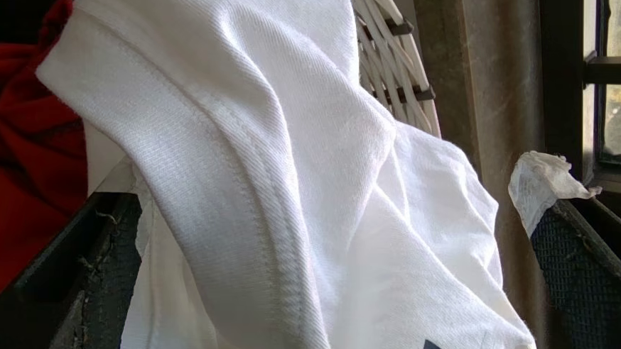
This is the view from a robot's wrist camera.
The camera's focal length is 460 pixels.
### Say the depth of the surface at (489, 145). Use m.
Depth: 0.406 metres.

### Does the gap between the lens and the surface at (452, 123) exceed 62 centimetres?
nope

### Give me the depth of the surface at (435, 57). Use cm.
Somewhere near 37.5 centimetres.

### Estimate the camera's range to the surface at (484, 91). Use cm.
Close to 38.0 centimetres.

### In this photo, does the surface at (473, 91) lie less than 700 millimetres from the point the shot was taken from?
yep

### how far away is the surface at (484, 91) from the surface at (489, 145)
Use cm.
Close to 5.2 centimetres.

